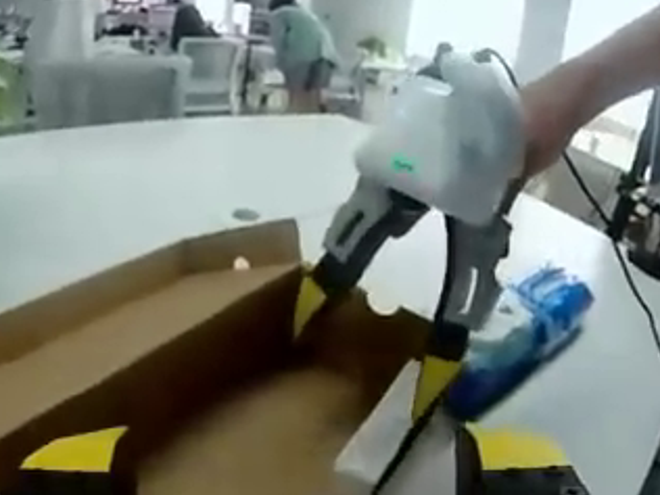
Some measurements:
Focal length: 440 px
- Is pixel (594, 220) less than 3000 mm from the camera?
= yes
- Tell me the distance from the viewpoint to pixel (316, 341). Report lengths in millimeters.
= 382
- hey which is further back, pixel (232, 155) or pixel (439, 362)
= pixel (232, 155)
- between pixel (443, 11) and pixel (245, 393) which is further from camera
= pixel (443, 11)
- Can you measure pixel (443, 11) to pixel (245, 393)? Report lengths in millimeters.
= 5877
